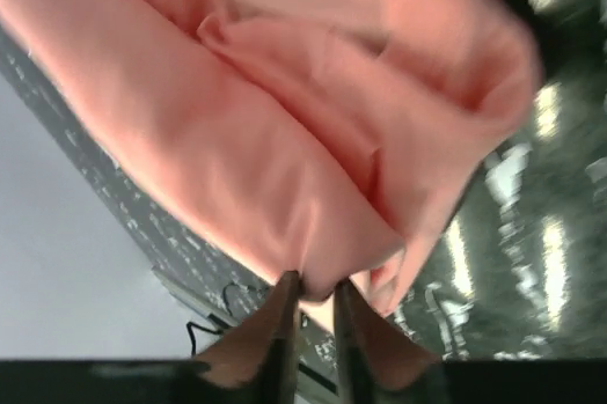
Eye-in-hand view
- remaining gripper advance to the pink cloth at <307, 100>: 2.5 in
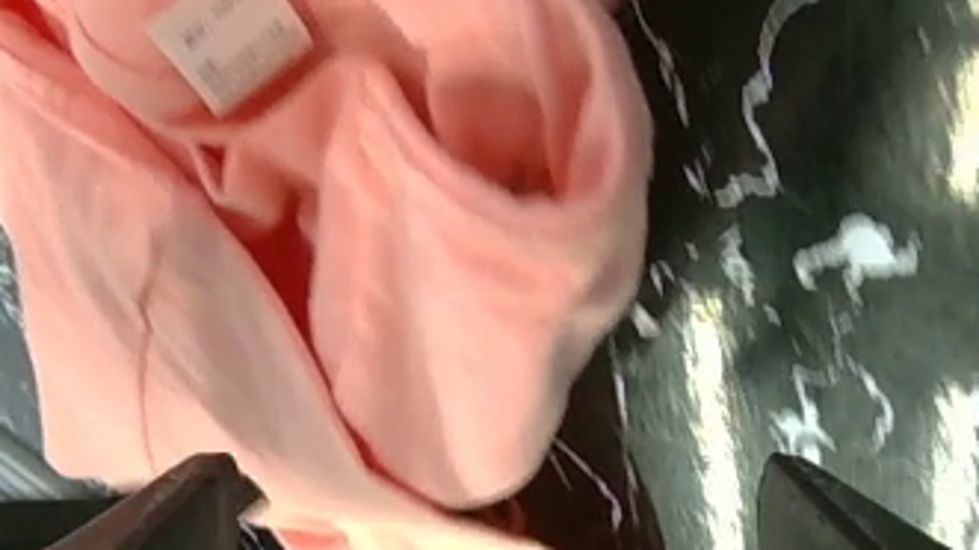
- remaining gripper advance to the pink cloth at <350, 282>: 3.0 in
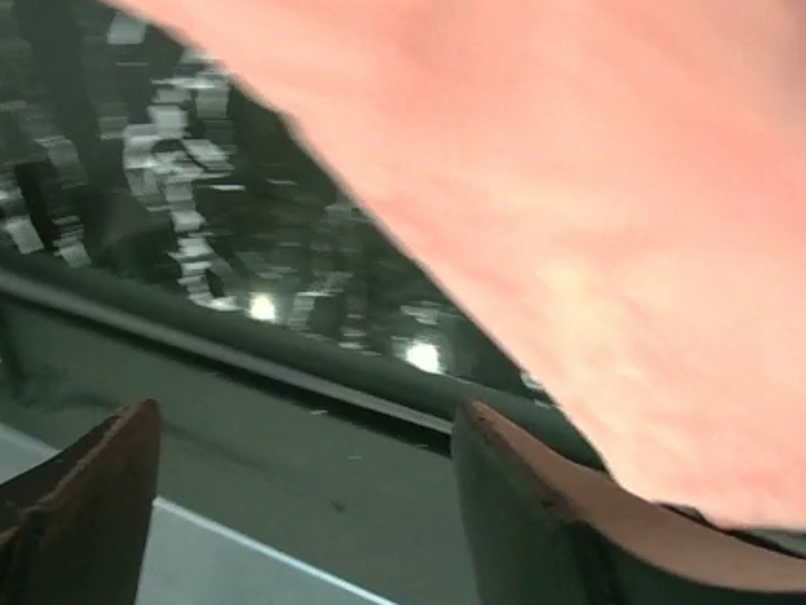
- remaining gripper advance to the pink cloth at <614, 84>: 4.2 in
